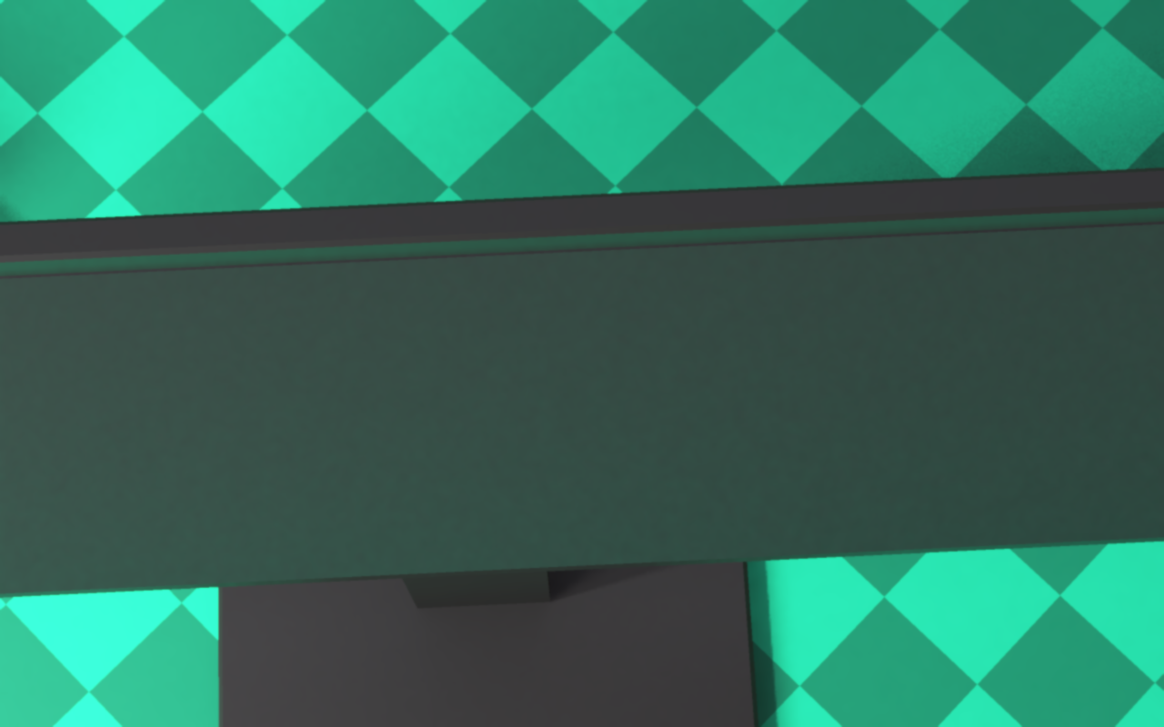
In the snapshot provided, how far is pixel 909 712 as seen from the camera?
2.848ft

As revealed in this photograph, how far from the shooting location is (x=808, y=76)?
3.093 feet

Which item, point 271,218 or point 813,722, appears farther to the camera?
point 813,722

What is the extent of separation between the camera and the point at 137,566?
0.693 meters

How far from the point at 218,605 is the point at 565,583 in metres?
0.144

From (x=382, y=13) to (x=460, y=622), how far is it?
0.281m

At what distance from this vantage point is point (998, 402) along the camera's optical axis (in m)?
0.531

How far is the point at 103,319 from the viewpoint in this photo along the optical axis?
426 millimetres

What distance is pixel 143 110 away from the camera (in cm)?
93.9

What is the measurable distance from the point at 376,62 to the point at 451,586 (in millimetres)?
258

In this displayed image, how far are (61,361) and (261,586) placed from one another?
16.91 inches

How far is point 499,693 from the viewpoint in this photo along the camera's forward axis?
861 mm

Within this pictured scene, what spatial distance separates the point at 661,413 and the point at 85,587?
285 mm

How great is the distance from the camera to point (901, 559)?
88.5 centimetres

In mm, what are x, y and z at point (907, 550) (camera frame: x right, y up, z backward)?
(114, -65, -737)

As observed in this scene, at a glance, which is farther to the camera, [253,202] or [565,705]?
[253,202]

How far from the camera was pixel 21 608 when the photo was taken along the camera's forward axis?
2.889ft

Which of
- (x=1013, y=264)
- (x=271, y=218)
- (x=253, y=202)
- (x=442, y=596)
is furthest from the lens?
(x=253, y=202)

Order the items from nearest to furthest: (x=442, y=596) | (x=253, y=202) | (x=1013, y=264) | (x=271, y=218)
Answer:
(x=271, y=218), (x=1013, y=264), (x=442, y=596), (x=253, y=202)

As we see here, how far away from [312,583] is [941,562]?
263 mm

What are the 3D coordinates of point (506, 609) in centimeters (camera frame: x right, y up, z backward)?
(-3.1, -10.2, -87.0)

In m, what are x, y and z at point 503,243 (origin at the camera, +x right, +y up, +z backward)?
(-0.015, 0.022, -0.394)
